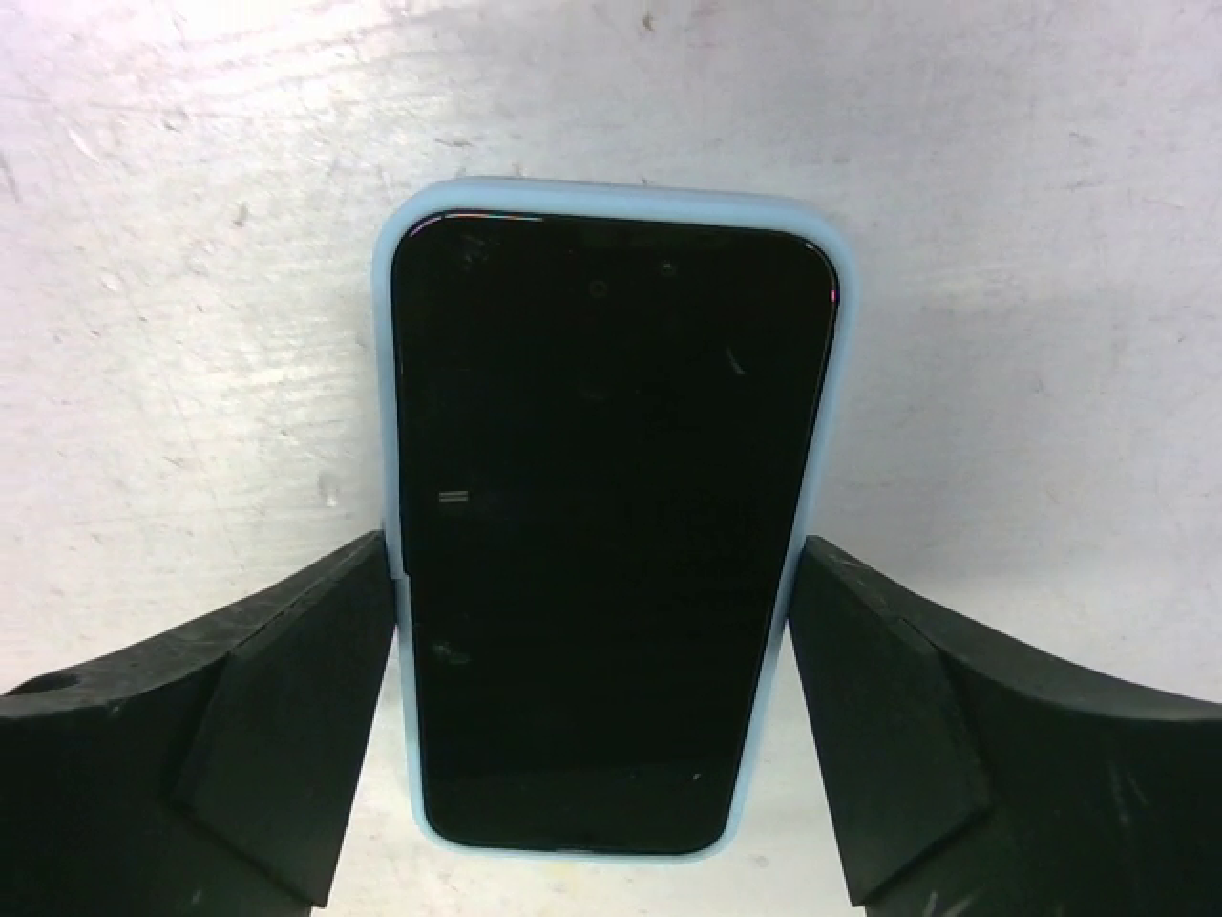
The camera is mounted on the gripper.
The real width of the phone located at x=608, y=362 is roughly 7.6 centimetres.
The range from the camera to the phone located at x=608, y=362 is 12.3 centimetres.
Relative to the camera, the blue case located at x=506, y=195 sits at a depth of 11.6 centimetres.
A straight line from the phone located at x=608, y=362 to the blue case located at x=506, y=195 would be 3.0 centimetres long.
